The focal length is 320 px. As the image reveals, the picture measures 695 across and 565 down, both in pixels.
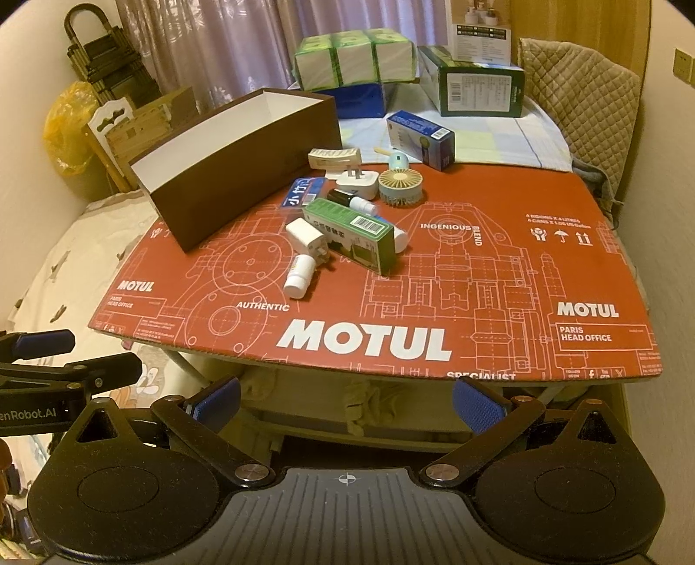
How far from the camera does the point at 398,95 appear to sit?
719 millimetres

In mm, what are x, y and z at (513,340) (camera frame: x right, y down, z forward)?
(167, 40, 295)

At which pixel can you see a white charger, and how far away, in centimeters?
(306, 236), 37.2 centimeters

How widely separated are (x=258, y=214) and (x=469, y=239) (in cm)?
31.5

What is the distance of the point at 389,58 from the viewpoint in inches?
20.76

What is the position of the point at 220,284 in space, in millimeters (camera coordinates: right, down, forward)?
(-164, -20, 400)

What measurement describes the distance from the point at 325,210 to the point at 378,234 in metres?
0.079

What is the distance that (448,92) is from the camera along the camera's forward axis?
569 mm

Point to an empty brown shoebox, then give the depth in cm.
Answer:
[243, 156], 43.2 cm

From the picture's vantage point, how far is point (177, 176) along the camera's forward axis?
0.377 metres

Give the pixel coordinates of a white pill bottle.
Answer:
(301, 275)

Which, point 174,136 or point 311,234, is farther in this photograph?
point 174,136

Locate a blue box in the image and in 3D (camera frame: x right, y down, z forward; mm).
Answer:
(419,137), at (116, -260, 465)

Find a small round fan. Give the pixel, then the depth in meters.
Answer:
[401, 181], 0.429 meters

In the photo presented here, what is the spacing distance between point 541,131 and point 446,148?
0.304 m

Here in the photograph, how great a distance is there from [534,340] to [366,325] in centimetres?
17.6

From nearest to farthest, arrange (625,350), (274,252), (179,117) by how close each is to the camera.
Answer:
(625,350) → (274,252) → (179,117)

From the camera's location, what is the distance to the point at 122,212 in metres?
1.158

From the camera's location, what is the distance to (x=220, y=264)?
0.425 meters

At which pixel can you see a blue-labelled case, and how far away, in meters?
(302,192), 0.447 meters

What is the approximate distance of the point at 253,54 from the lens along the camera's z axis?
1.363 metres

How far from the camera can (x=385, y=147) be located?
554mm

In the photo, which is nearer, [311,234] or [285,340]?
[285,340]
